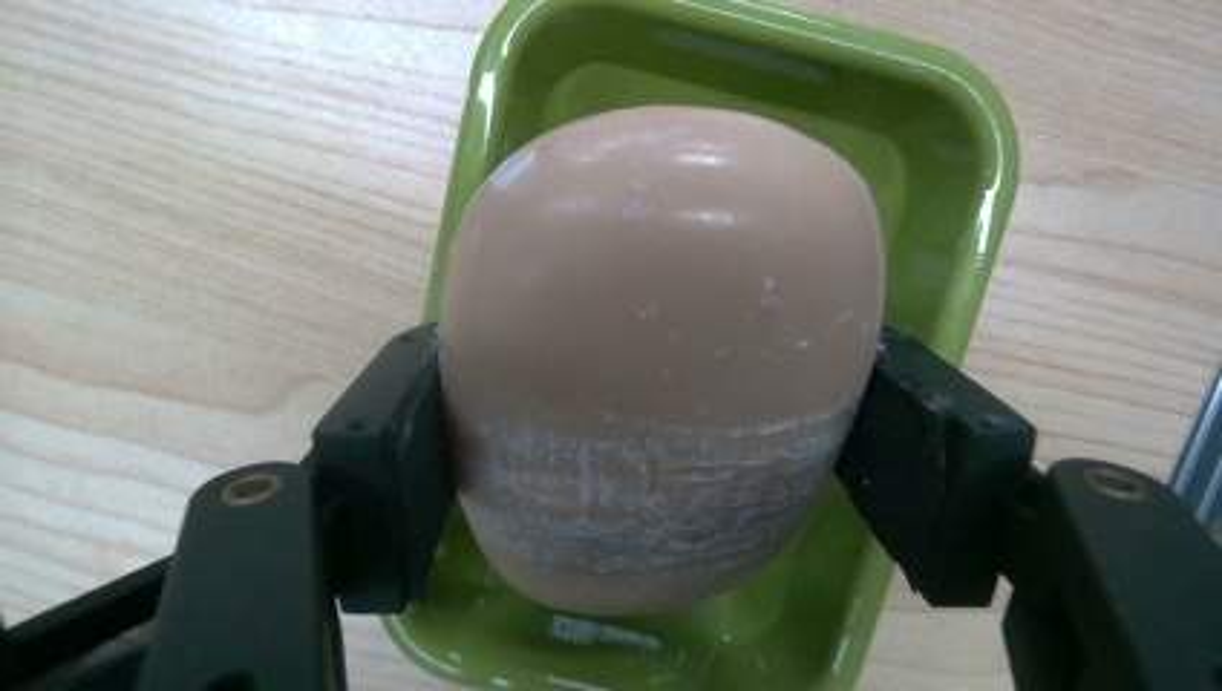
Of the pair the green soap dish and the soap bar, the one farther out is the green soap dish.
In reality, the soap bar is 2.2 inches wide.
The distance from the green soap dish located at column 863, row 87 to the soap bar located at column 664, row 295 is 2.3 inches.
